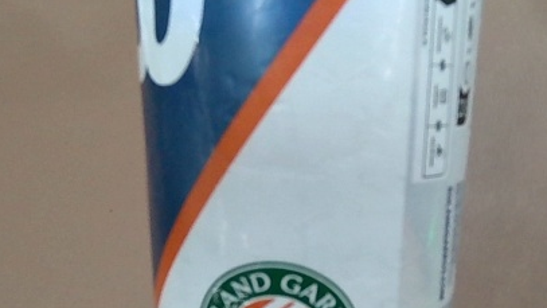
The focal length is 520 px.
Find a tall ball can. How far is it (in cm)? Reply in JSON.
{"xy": [309, 18], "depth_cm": 7.7}
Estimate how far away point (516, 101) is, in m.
0.338
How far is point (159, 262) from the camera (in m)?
0.096
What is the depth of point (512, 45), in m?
0.355
